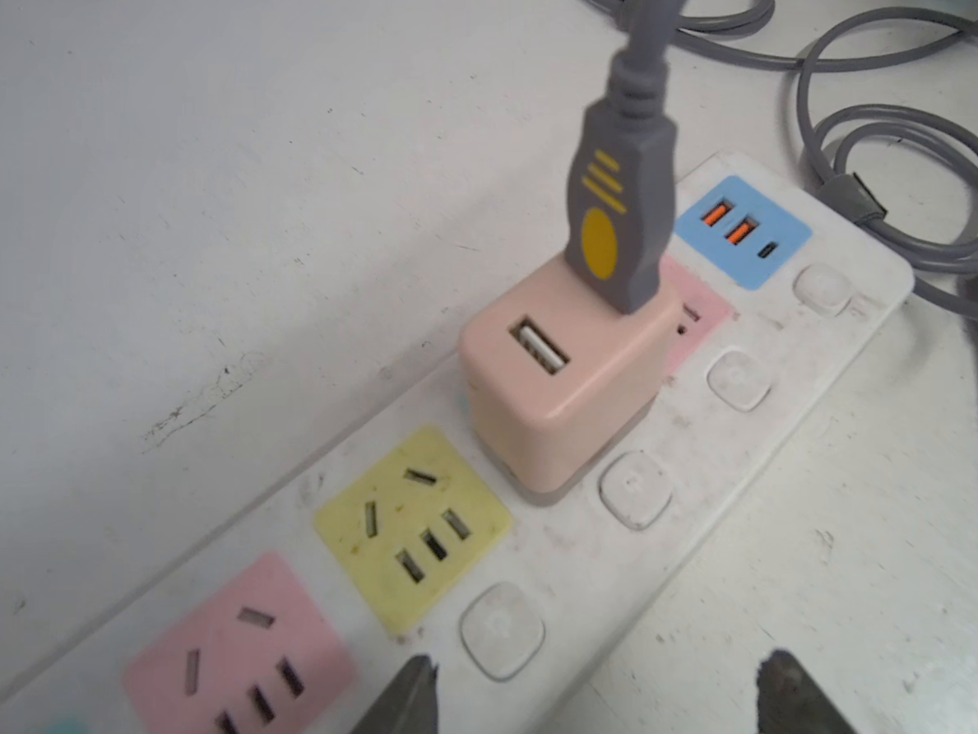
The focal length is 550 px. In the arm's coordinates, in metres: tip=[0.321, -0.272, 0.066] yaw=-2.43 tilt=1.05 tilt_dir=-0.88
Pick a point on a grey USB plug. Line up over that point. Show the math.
Grey USB plug: at (619, 211)
Spot straight below the gripper: (572, 680)
Error right in the picture ≈ 0.007 m
Error up in the picture ≈ 0.057 m
Picture right, in the arm's axes = (cos(yaw), sin(yaw)) = (cos(-2.43), sin(-2.43)) = (-0.757, -0.653)
Picture up, in the arm's axes = (-sin(yaw), cos(yaw)) = (0.653, -0.757)
Move = error right * picture right + error up * picture up = 0.007 * (-0.757, -0.653) + 0.057 * (0.653, -0.757) = (0.032, -0.048) m
New position = tip + move = (0.321, -0.272) + (0.032, -0.048) = (0.353, -0.320) m
Distance to move = sqrt(0.032^2 + (-0.048)^2) = 0.058 m
Lined up to begin with (within 0.02 m)? 0.058 >= 0.02, so no
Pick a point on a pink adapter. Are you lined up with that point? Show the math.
Pink adapter: at (567, 383)
Spot straight below the gripper: (572, 680)
Error right in the picture ≈ -0.002 m
Error up in the picture ≈ 0.040 m
Picture right, in the arm's axes = (cos(yaw), sin(yaw)) = (cos(-2.43), sin(-2.43)) = (-0.757, -0.653)
Picture up, in the arm's axes = (-sin(yaw), cos(yaw)) = (0.653, -0.757)
Move = error right * picture right + error up * picture up = -0.002 * (-0.757, -0.653) + 0.040 * (0.653, -0.757) = (0.028, -0.029) m
New position = tip + move = (0.321, -0.272) + (0.028, -0.029) = (0.349, -0.301) m
Distance to move = sqrt(0.028^2 + (-0.029)^2) = 0.040 m
Lined up (within 0.02 m)? 0.040 >= 0.02, so no
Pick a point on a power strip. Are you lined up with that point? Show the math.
Power strip: at (743, 374)
Spot straight below the gripper: (572, 680)
Error right in the picture ≈ 0.046 m
Error up in the picture ≈ 0.066 m
Picture right, in the arm's axes = (cos(yaw), sin(yaw)) = (cos(-2.43), sin(-2.43)) = (-0.757, -0.653)
Picture up, in the arm's axes = (-sin(yaw), cos(yaw)) = (0.653, -0.757)
Move = error right * picture right + error up * picture up = 0.046 * (-0.757, -0.653) + 0.066 * (0.653, -0.757) = (0.008, -0.080) m
New position = tip + move = (0.321, -0.272) + (0.008, -0.080) = (0.329, -0.352) m
Distance to move = sqrt(0.008^2 + (-0.080)^2) = 0.080 m
Lined up (within 0.02 m)? 0.080 >= 0.02, so no
